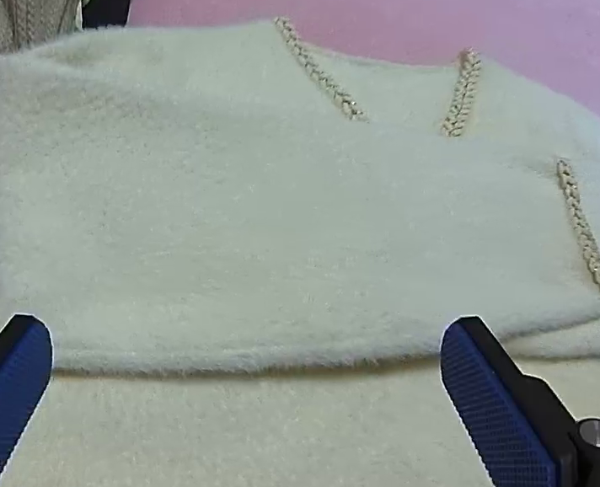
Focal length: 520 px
Prompt: which of the spot at pixel [583, 397] and the spot at pixel [487, 191] does the camera see from farther away
Tell me briefly.
Response: The spot at pixel [487, 191] is farther.

Prompt: Compute the depth of the spot at pixel [231, 478] in camera coordinates. Tell me briefly.
Response: It's roughly 21.1 cm from the lens.

Prompt: Which is farther from the spot the photo was taken from, the spot at pixel [61, 8] or the spot at pixel [301, 103]? Tell me briefly.
Response: It's the spot at pixel [301, 103].

Prompt: Quick check: how far is the spot at pixel [26, 5] from the spot at pixel [487, 191]? Tell me briefly.
Response: Around 33.6 cm.

Prompt: In terms of depth, which comes first from the camera: the spot at pixel [593, 277] or the spot at pixel [26, 5]? Tell me briefly.
Response: The spot at pixel [26, 5], by the look of it.

Prompt: Could you tell me how far apart the spot at pixel [583, 397] and the spot at pixel [301, 103] really are? Tell me briefly.
Response: About 27.2 cm apart.

